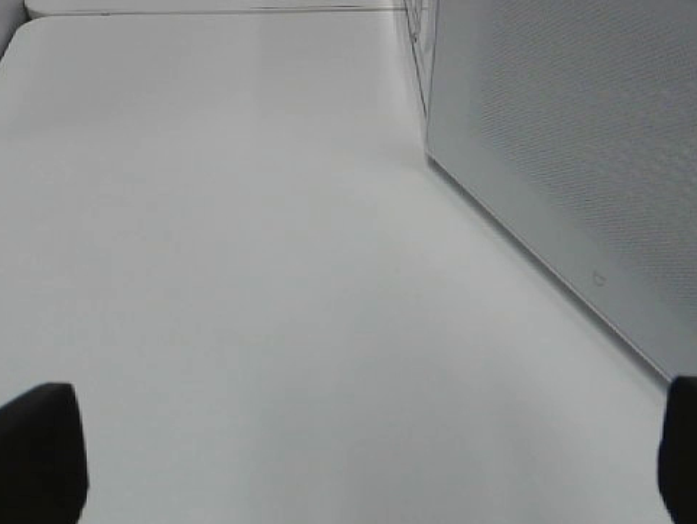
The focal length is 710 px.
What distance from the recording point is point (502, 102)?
0.402m

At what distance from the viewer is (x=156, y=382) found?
15.63 inches

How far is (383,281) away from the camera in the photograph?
0.433 metres

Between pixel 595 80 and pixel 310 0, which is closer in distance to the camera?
pixel 595 80

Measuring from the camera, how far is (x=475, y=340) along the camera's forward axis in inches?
15.74

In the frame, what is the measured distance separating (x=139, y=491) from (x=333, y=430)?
0.321 feet

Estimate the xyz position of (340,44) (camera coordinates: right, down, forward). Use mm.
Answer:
(-7, -185, 605)

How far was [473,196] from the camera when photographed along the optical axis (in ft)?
1.536

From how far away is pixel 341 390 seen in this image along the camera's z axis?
15.16 inches

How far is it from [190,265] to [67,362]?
90mm

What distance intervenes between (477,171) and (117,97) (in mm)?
304

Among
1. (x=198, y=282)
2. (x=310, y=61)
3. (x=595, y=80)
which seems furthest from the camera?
(x=310, y=61)

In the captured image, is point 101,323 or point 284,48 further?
point 284,48

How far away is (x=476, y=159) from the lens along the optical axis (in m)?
0.451

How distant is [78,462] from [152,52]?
1.818 ft

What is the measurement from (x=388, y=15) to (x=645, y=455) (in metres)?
0.435

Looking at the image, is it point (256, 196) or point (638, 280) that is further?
point (256, 196)

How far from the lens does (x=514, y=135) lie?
405 millimetres

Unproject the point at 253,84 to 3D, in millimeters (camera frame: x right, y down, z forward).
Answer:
(-76, -143, 577)

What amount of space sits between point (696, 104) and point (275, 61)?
0.384 meters

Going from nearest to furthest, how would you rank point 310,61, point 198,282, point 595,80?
1. point 595,80
2. point 198,282
3. point 310,61

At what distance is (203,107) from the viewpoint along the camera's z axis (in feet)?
1.842

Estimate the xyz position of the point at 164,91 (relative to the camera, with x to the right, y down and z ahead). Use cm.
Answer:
(-14.8, -13.7, 57.8)
